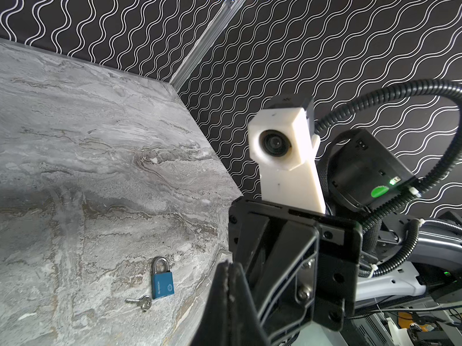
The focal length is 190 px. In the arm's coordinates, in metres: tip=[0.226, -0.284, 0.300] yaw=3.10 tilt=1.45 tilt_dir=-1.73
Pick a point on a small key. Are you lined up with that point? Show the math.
Small key: pixel (144, 302)
Going straight down, the gripper lands: below the picture
Error right in the picture ≈ 0.082 m
Error up in the picture ≈ 0.084 m
Picture right, in the arm's axes = (cos(yaw), sin(yaw)) = (cos(3.10), sin(3.10)) = (-0.999, 0.042)
Picture up, in the arm's axes = (-sin(yaw), cos(yaw)) = (-0.042, -0.999)
Move = error right × picture right + error up × picture up = 0.082 × (-0.999, 0.042) + 0.084 × (-0.042, -0.999) = (-0.085, -0.080) m
Goal = tip + move = (0.226, -0.284) + (-0.085, -0.080) = (0.141, -0.364) m
Distance to move = √((-0.085)² + (-0.080)²) = 0.117 m
Lined up (within 0.02 m)? 0.117 ≥ 0.02, so no
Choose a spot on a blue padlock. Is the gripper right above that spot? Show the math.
Blue padlock: pixel (163, 284)
Going straight down, the gripper lands: below the picture
Error right in the picture ≈ 0.100 m
Error up in the picture ≈ 0.111 m
Picture right, in the arm's axes = (cos(yaw), sin(yaw)) = (cos(3.10), sin(3.10)) = (-0.999, 0.042)
Picture up, in the arm's axes = (-sin(yaw), cos(yaw)) = (-0.042, -0.999)
Move = error right × picture right + error up × picture up = 0.100 × (-0.999, 0.042) + 0.111 × (-0.042, -0.999) = (-0.105, -0.107) m
Goal = tip + move = (0.226, -0.284) + (-0.105, -0.107) = (0.121, -0.391) m
Distance to move = √((-0.105)² + (-0.107)²) = 0.150 m
Lined up (within 0.02 m)? 0.150 ≥ 0.02, so no
